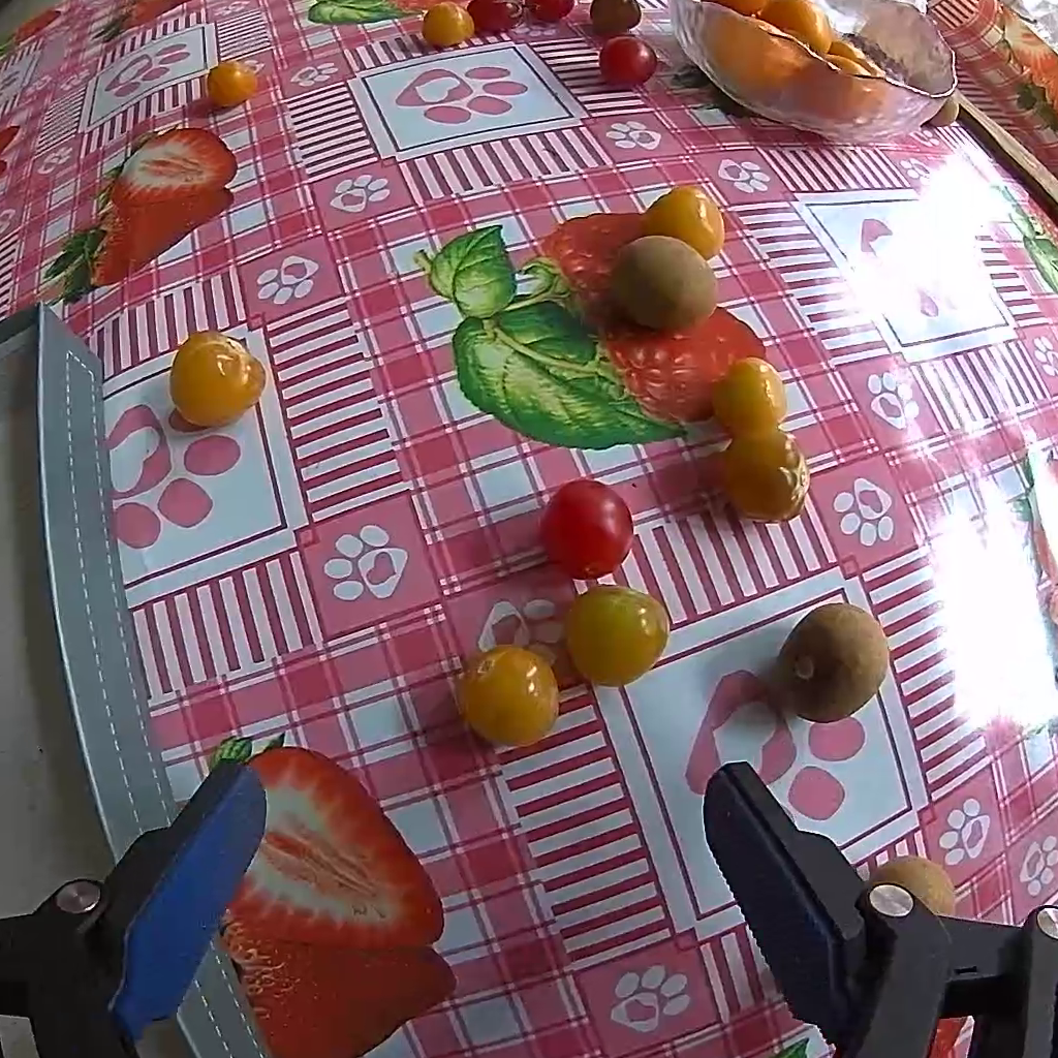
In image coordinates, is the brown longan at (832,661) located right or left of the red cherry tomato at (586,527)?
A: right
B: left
A
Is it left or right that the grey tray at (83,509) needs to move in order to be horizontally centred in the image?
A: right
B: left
A
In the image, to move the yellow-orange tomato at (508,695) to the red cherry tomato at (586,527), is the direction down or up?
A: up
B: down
A
